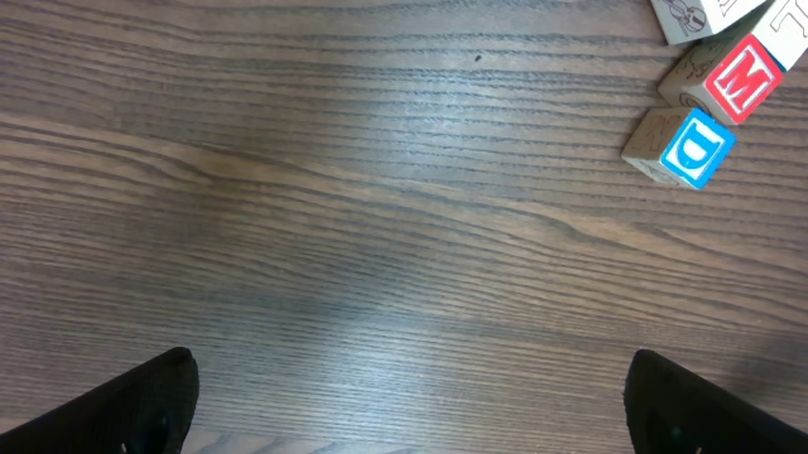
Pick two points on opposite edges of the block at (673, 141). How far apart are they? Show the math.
Physical size ≈ 4.1 cm
Edge pixels: (643, 121), (715, 170)
Size in pixels = √((715 − 643)² + (170 − 121)²) = 87 px
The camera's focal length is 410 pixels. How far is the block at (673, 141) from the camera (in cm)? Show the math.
Distance from the camera = focal length × physical size / size in pixels = 410 × 4.1 / 87 = 19.3 cm
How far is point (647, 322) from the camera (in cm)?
25.1
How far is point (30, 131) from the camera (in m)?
0.186
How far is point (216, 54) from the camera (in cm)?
18.7
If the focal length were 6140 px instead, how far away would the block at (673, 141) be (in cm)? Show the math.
Distance from the camera = focal length × physical size / size in pixels = 6140 × 4.1 / 87 = 289.4 cm
